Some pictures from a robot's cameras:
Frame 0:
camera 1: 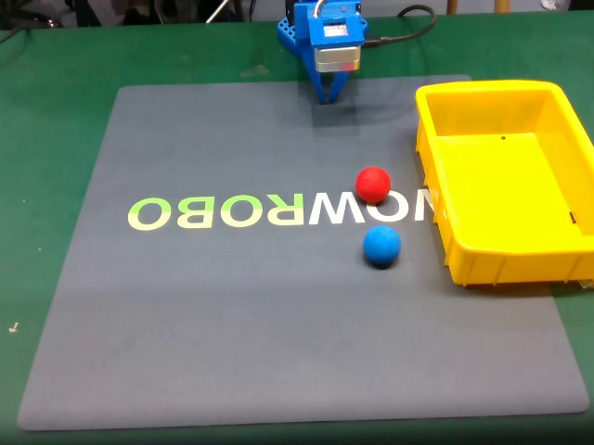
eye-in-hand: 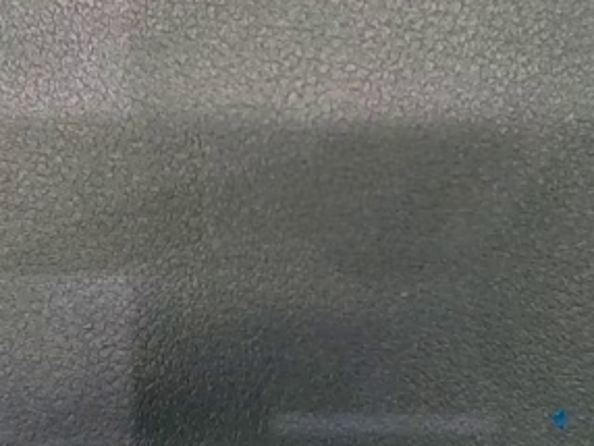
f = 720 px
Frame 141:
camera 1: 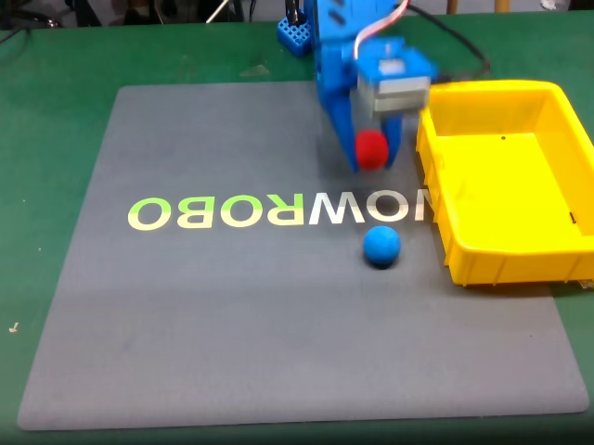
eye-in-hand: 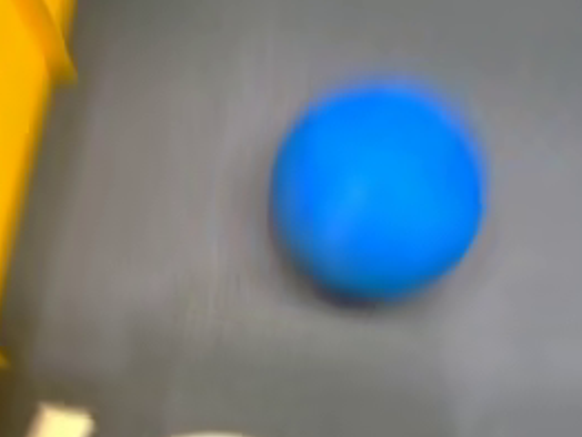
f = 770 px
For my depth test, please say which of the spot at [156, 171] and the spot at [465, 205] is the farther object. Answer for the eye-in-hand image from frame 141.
spot at [156, 171]

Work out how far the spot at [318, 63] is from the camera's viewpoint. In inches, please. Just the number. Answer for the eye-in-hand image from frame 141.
6.4

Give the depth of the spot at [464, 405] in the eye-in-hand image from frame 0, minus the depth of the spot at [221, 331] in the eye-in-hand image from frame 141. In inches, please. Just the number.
-2.5

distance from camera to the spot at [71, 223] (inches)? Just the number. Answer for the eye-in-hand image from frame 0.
3.2

